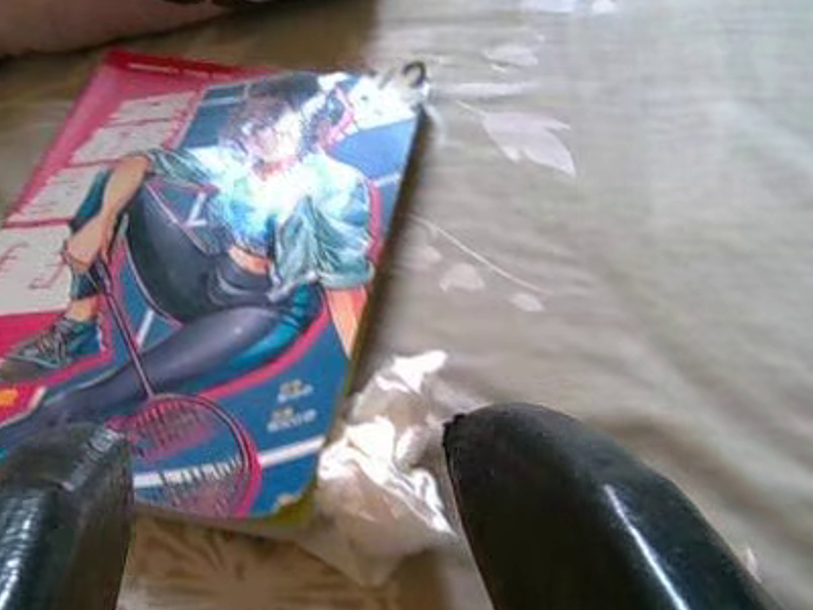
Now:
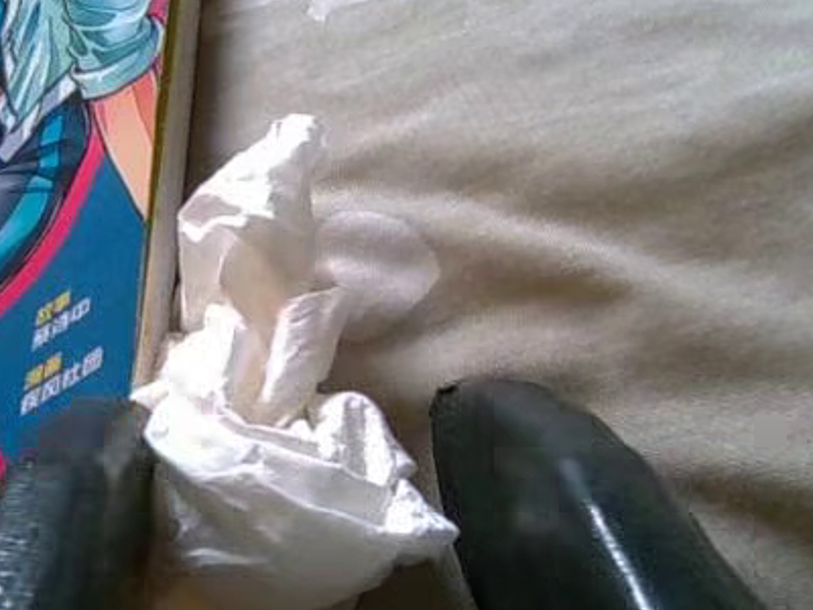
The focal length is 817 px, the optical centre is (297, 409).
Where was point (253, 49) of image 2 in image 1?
[407, 291]
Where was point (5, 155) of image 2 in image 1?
[271, 298]
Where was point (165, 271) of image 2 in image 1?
[353, 394]
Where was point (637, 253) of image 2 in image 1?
hidden
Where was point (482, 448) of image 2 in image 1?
on the gripper
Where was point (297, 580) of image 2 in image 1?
[383, 543]
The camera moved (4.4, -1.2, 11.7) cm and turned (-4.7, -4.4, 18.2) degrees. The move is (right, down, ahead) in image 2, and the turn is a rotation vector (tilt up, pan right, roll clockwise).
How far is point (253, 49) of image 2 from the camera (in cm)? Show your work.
In image 1: (407, 291)
Lens distortion: small
Without the rotation = (407, 291) rotated by (4.7, 4.4, -18.2) degrees = (418, 181)
Disparity in x = 418 - 253 = 165 px
Pixels from centre = 418 - 297 = 121 px
Depth = (focal length * move right - pixels from centre * move ahead) / disparity = (817 * 4.4 - 121 * 11.7) / 165 = (3594.8 - 1415.7) / 165 = 2179.1 / 165 = 13.2 cm
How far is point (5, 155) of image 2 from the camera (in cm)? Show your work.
In image 1: (271, 298)
Lens distortion: small
Without the rotation = (271, 298) rotated by (4.7, 4.4, -18.2) degrees = (288, 234)
Disparity in x = 288 - 5 = 283 px
Pixels from centre = 288 - 297 = -9 px
Depth = (focal length * move right - pixels from centre * move ahead) / disparity = (817 * 4.4 - (-9) * 11.7) / 283 = (3594.8 - (-105.3)) / 283 = 3700.1 / 283 = 13.1 cm
